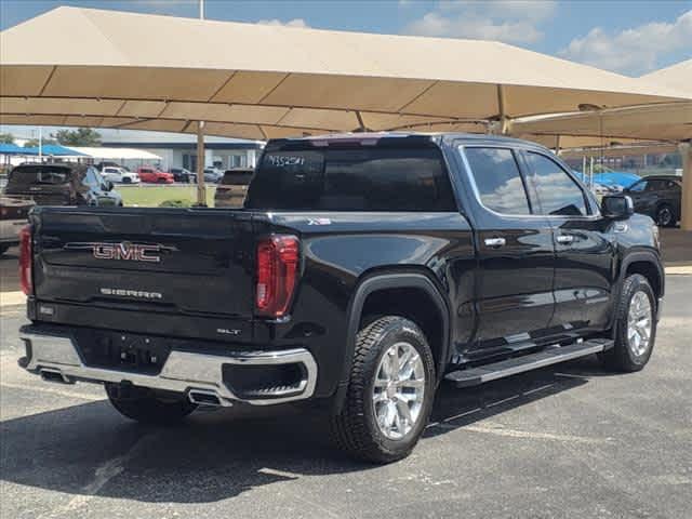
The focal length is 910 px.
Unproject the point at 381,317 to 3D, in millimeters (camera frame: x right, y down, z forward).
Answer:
(199, 328, 5156)

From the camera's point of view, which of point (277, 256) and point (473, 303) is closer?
point (277, 256)

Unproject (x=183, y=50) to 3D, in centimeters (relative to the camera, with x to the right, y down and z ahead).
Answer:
(-249, -320, 1395)

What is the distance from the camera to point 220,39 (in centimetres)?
1452

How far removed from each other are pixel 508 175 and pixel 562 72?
34.7ft

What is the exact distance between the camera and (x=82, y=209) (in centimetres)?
500

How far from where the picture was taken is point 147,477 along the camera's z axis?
4949 mm

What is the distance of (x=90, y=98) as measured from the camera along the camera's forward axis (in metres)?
18.0

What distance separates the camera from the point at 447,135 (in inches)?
236

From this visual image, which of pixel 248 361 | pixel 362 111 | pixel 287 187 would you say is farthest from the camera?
pixel 362 111

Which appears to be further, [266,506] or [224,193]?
[224,193]

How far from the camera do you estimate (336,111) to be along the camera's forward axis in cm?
2161

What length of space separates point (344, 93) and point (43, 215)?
1231 centimetres

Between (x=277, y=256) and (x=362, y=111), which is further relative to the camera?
(x=362, y=111)

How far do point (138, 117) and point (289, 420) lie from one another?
1718cm

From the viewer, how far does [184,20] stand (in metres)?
15.1

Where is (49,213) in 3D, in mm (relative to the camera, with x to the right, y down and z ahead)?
(-1676, -259, 5141)

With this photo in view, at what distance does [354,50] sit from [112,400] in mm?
10591

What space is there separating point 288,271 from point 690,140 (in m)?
23.4

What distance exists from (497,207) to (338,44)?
1003 cm

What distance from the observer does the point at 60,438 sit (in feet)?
18.9

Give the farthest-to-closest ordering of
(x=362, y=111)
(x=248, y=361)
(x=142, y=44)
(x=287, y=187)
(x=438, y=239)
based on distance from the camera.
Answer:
(x=362, y=111) → (x=142, y=44) → (x=287, y=187) → (x=438, y=239) → (x=248, y=361)

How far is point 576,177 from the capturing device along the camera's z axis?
7.03 metres
